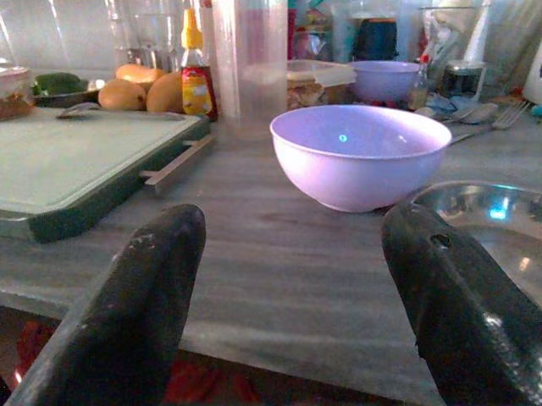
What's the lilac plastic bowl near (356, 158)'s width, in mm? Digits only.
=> 116
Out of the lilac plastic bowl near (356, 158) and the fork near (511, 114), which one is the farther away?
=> fork
